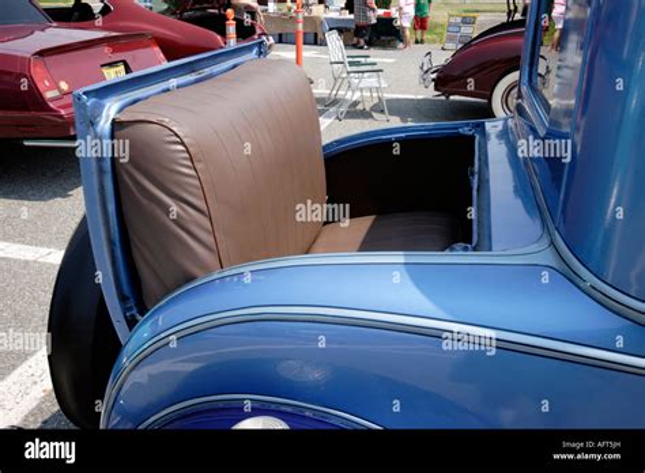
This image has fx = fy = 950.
Prompt: Find which of the black tire at x=79, y=335 and the brown leather seat cushion at x=221, y=174 lies farther from the camera.
Response: black tire

